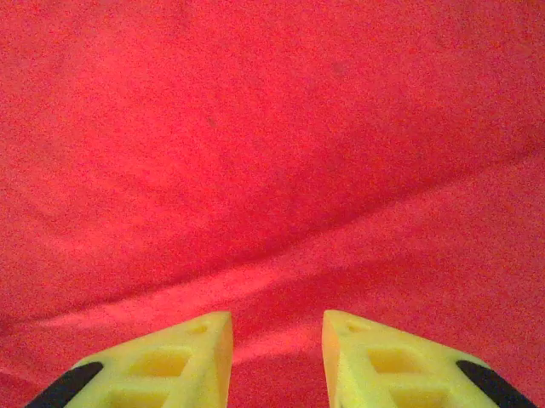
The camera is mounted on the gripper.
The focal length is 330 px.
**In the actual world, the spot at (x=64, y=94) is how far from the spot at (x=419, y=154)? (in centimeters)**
19.2 centimeters

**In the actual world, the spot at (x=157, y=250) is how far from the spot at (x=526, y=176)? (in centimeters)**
16.4 centimeters

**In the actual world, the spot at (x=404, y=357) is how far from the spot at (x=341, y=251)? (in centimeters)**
7.3 centimeters

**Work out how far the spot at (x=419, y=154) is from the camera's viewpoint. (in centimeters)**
13.2 centimeters

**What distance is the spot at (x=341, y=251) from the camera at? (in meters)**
0.142 meters

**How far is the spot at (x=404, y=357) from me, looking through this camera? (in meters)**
0.070 meters

